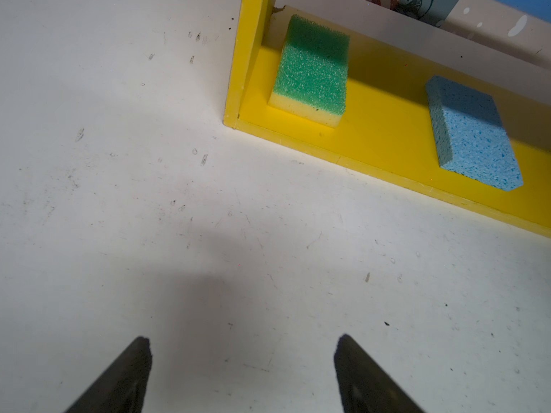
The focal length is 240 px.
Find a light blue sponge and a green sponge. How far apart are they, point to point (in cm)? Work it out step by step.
Light blue sponge: at (475, 135), depth ≈ 24.6 cm
Green sponge: at (310, 72), depth ≈ 22.6 cm
Gap across the image ≈ 18.0 cm
Depth gap = 24.6 − 22.6 = 2.0 cm
Straight-line distance = √(gap across the image² + depth gap²) = √(18.0² + 2.0²) = 18.1 cm
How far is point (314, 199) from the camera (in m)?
0.210
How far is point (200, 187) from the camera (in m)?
0.194
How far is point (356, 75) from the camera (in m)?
0.272
